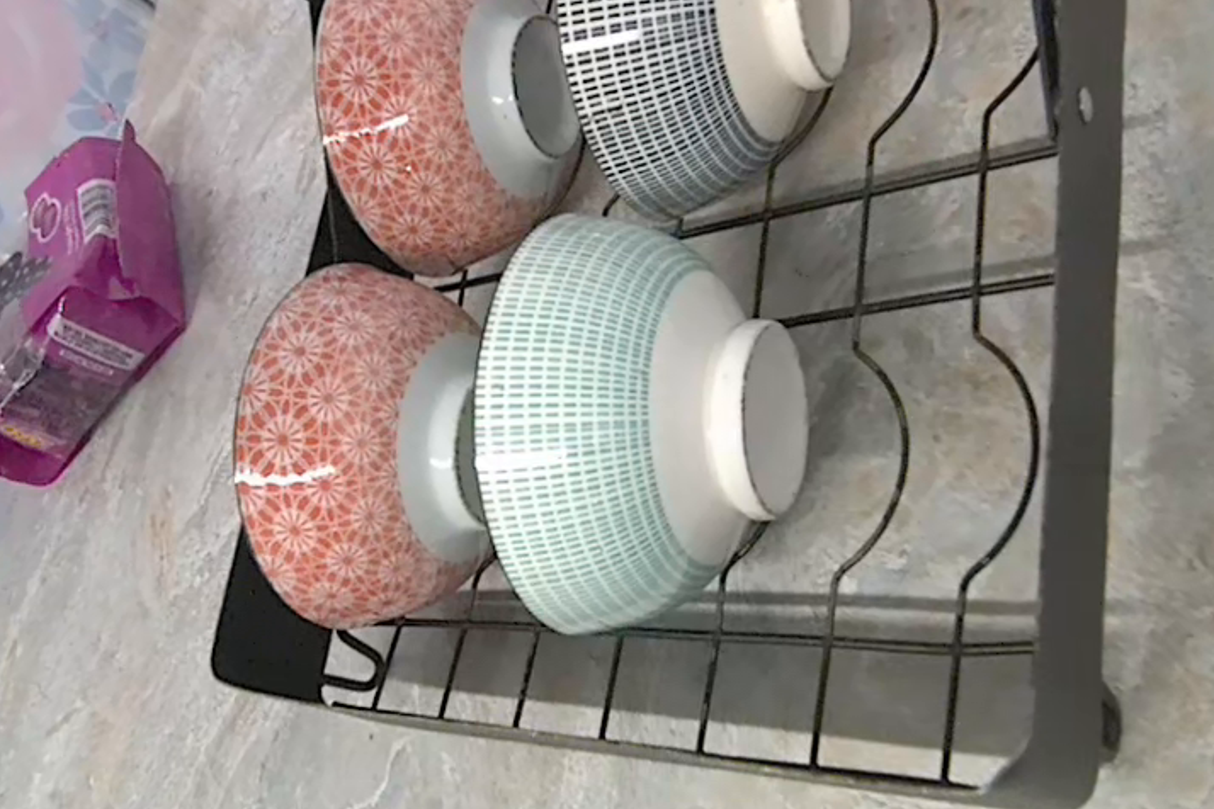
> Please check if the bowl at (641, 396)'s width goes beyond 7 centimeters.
yes
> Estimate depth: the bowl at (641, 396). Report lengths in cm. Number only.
28.8
